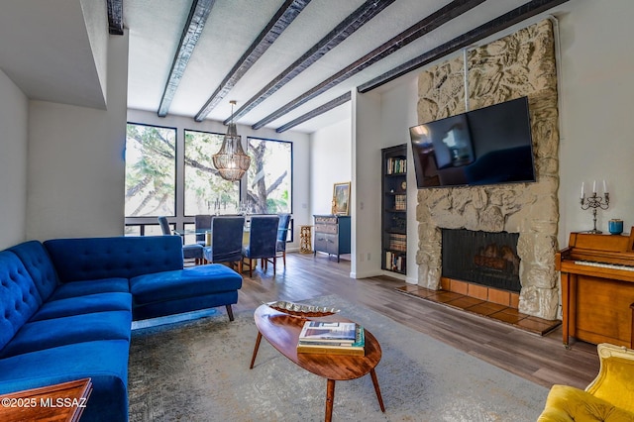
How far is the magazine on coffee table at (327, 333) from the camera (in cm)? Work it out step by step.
Opposite edges: (301, 331), (355, 333)
Physical size ≈ 32.5 cm
Size in pixels = √((355 - 301)² + (333 - 331)²) = 54 px
Focal length ≈ 300 px
Distance from the camera = focal length · physical size / size in pixels = 300 · 32.5 / 54 = 180.6 cm
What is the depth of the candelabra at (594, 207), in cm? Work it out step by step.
Opposite edges: (594, 191), (594, 233)
Physical size ≈ 38.1 cm
Size in pixels = 233 - 191 = 42 px
Distance from the camera = focal length · physical size / size in pixels = 300 · 38.1 / 42 = 272.1 cm
